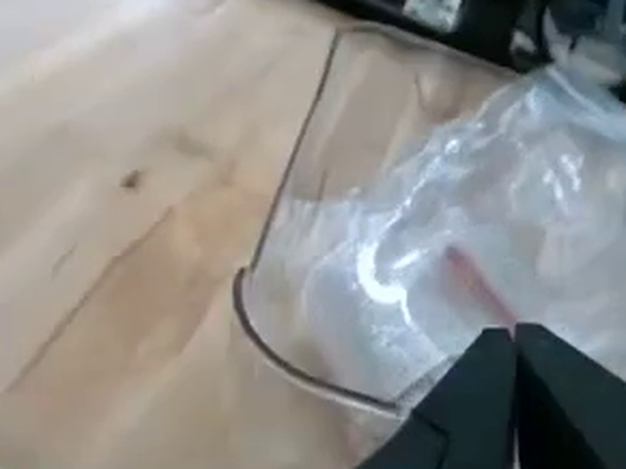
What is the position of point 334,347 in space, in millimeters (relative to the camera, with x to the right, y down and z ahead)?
(9, 44, 277)

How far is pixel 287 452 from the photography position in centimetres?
28.0

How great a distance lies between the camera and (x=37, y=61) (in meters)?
0.461

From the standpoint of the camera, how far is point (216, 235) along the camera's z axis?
1.225 feet

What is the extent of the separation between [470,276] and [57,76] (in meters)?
0.297

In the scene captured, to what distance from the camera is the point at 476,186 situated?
310mm

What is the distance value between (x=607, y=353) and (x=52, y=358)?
0.212 metres

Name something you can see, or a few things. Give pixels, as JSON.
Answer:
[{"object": "crinkly clear bag", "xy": [620, 252]}]

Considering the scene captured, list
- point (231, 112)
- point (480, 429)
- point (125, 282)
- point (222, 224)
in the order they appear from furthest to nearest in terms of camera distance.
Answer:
point (231, 112)
point (222, 224)
point (125, 282)
point (480, 429)

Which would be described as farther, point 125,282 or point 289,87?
point 289,87

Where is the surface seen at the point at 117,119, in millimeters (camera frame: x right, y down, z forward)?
(-110, -67, 433)

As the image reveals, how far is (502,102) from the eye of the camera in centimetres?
33.5

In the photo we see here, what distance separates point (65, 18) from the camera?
515 millimetres

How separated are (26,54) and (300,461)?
0.319m

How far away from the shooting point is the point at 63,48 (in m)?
0.482

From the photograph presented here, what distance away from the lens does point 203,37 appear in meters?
0.553

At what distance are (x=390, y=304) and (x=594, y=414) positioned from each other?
206mm

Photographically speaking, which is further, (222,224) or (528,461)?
(222,224)
